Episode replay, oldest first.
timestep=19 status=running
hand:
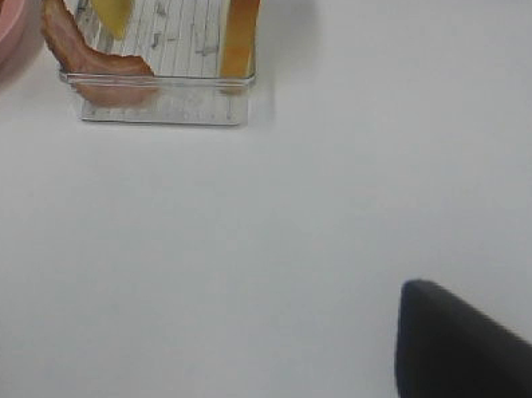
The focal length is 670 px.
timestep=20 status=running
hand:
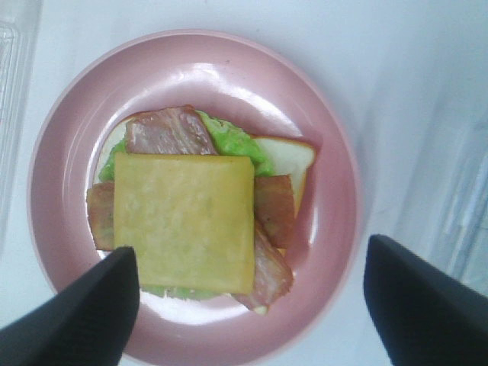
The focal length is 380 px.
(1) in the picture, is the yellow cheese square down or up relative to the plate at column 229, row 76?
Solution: down
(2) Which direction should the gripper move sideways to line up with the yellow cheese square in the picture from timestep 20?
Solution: left
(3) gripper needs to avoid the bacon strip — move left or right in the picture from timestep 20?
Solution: right
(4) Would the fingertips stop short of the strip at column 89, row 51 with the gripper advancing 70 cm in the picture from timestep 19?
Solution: no
